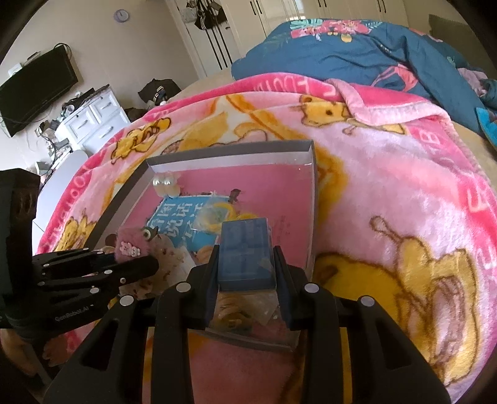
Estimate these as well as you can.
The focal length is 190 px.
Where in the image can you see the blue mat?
Not found.
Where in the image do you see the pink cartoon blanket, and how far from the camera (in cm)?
x=388, y=186, 18 cm
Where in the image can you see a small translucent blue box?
x=245, y=252
